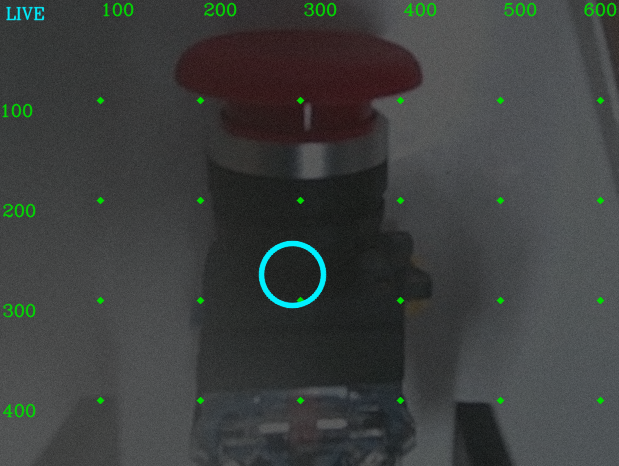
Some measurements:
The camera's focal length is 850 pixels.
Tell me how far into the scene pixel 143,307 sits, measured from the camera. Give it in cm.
18.3 cm
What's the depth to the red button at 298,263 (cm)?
15.4 cm
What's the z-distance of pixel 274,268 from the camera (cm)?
15.6 cm
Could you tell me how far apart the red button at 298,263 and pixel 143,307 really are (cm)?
4.5 cm
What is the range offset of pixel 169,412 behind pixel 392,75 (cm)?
4.9 cm
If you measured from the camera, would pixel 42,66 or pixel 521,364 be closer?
Pixel 42,66
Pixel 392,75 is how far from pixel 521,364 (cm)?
8.3 cm
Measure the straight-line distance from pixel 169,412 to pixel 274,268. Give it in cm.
5.3 cm
